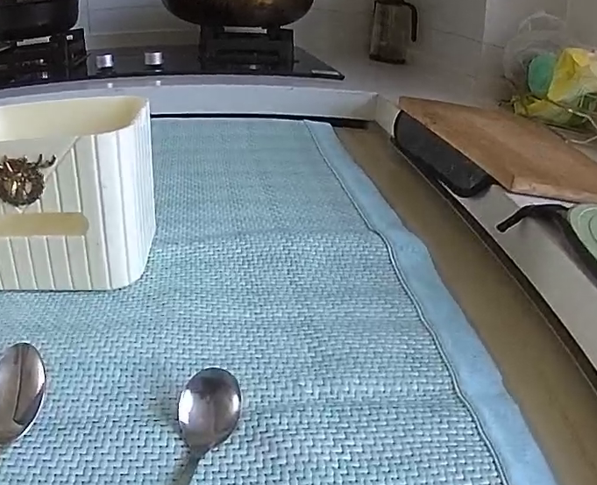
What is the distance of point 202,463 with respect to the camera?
0.257m

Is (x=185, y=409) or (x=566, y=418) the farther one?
(x=566, y=418)

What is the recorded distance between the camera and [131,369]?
31.3 centimetres

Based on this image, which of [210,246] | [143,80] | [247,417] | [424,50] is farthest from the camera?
[424,50]

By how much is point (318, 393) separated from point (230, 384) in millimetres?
65

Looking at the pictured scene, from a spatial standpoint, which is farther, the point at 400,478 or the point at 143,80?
the point at 143,80

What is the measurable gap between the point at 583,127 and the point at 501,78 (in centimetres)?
19.1

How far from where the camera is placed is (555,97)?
2.610 ft

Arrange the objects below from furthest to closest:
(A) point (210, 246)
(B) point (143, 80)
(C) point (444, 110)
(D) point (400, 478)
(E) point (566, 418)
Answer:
1. (B) point (143, 80)
2. (C) point (444, 110)
3. (A) point (210, 246)
4. (E) point (566, 418)
5. (D) point (400, 478)

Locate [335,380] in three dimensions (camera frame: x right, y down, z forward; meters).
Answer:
(0.024, 0.084, 0.326)

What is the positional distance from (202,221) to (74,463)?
0.299m

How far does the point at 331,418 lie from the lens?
294 millimetres

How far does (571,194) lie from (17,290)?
510 millimetres

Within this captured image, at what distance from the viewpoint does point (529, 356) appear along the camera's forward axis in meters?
0.376

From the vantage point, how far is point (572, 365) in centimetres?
37.4

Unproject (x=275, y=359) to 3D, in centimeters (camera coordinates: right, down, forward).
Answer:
(-1.4, 7.4, 34.0)

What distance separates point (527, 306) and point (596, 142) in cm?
54.8

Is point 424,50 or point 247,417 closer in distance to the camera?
point 247,417

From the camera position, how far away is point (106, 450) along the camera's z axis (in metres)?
0.255

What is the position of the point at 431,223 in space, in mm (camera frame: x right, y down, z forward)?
(141, -24, 562)

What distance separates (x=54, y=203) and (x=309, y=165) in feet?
1.258

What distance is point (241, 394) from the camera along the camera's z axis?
1.014 feet

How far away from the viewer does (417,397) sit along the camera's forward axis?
1.063 feet
